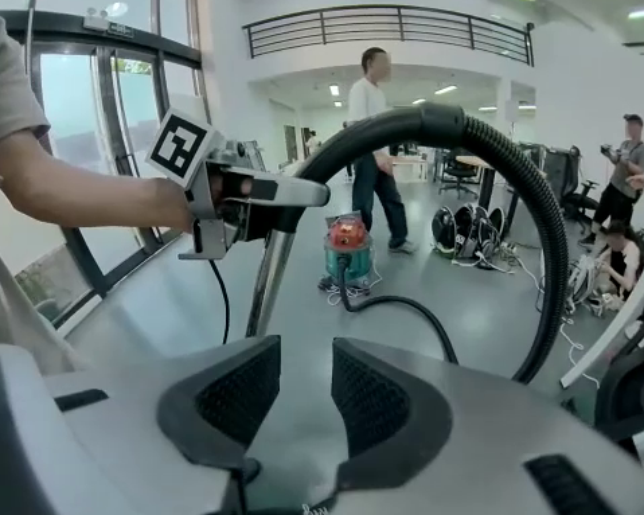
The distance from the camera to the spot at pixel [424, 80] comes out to 12ft.
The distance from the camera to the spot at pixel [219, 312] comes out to 4ft.
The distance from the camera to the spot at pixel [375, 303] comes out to 4ft.
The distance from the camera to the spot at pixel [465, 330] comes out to 3ft.
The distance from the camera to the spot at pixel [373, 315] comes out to 4ft.
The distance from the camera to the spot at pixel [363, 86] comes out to 4ft.
